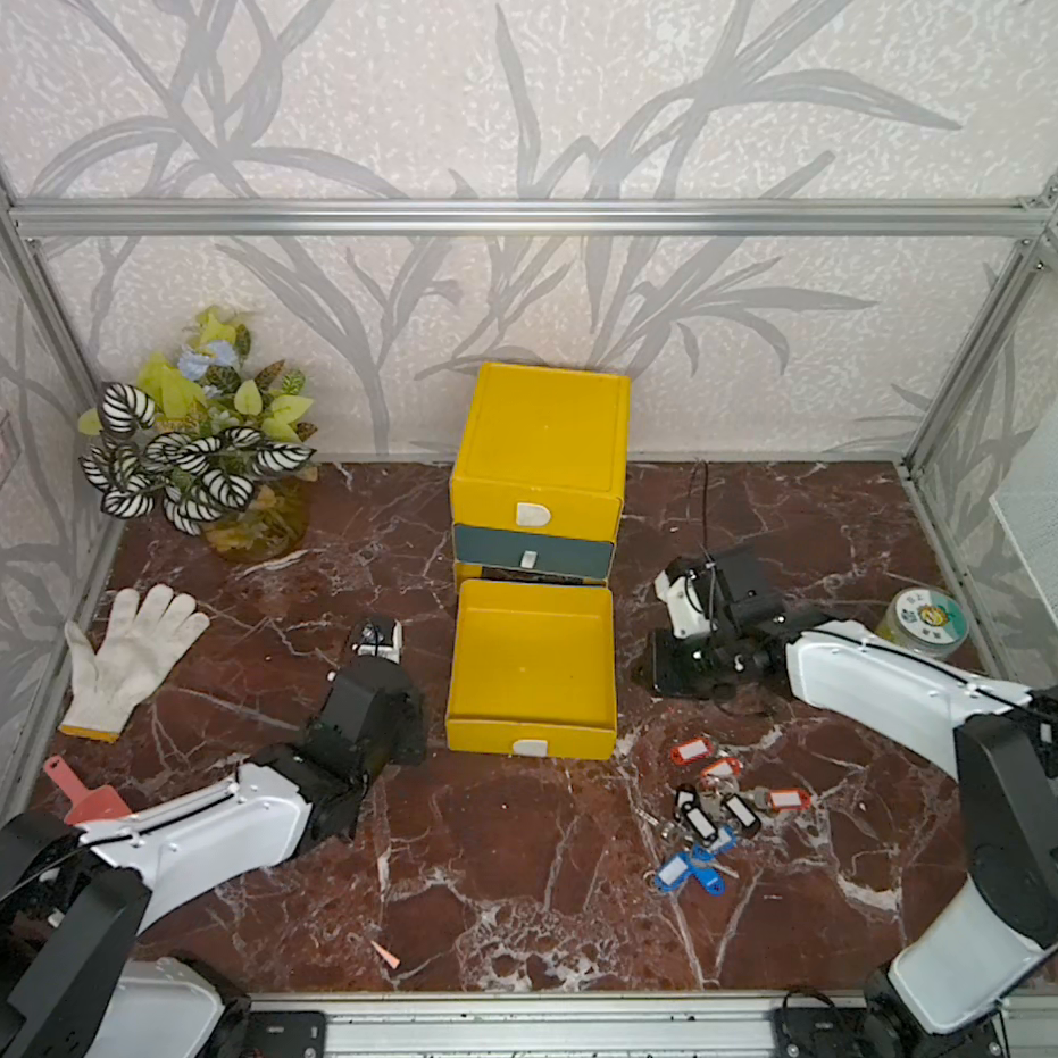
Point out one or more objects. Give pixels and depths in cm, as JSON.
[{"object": "white work glove", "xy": [148, 633], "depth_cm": 103.6}, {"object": "artificial potted plant", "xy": [213, 440], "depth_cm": 87.9}]
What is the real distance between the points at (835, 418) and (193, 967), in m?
1.072
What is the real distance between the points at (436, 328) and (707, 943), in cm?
78.3
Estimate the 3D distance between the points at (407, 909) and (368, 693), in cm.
29.7
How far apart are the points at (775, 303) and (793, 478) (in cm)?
26.5
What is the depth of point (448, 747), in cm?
93.0
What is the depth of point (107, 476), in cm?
89.5
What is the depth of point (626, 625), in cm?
105.3
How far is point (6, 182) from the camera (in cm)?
92.4
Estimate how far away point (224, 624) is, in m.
1.054
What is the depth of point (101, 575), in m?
1.138
